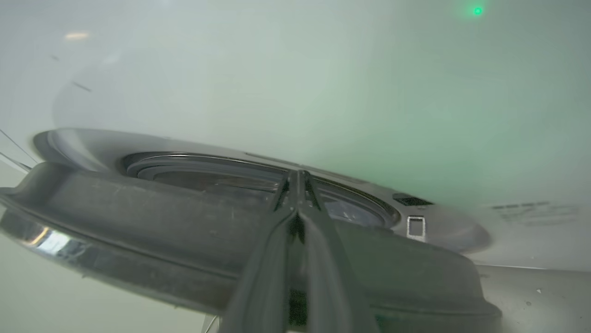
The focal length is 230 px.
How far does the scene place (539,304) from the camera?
0.39 meters
